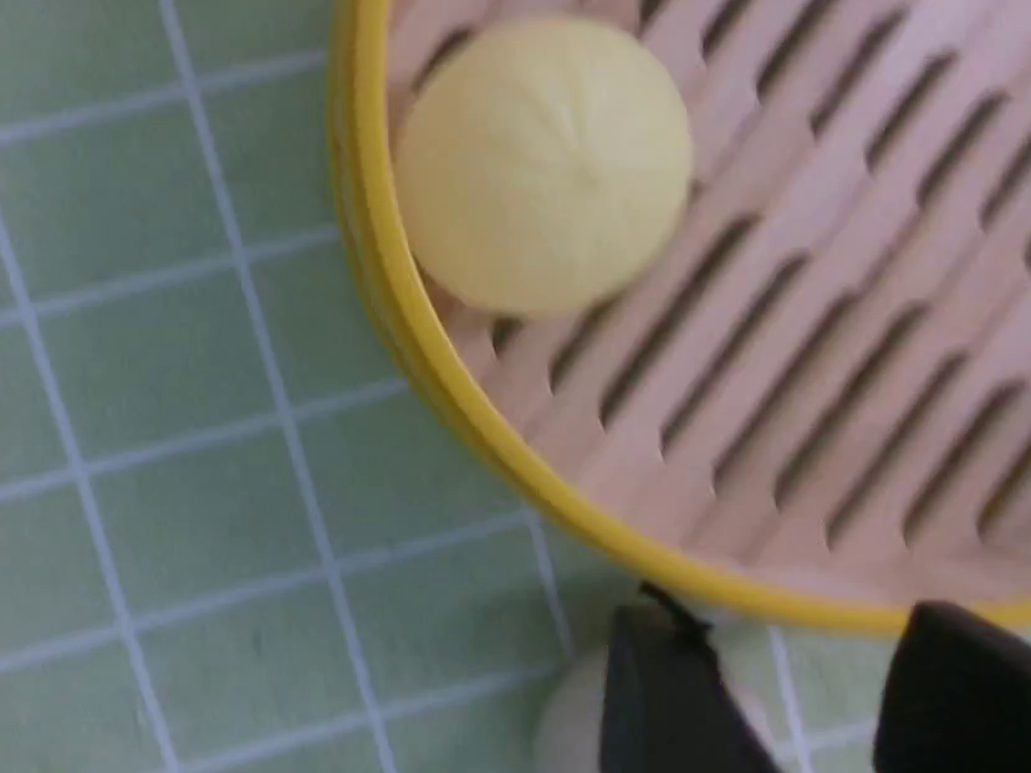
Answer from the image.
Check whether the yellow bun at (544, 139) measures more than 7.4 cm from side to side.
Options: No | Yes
No
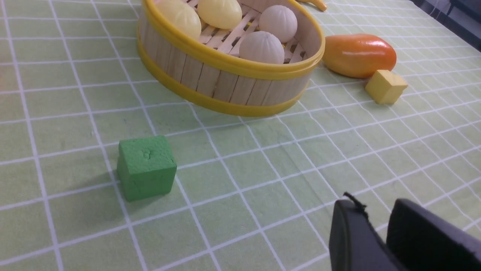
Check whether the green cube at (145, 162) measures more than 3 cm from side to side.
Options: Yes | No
Yes
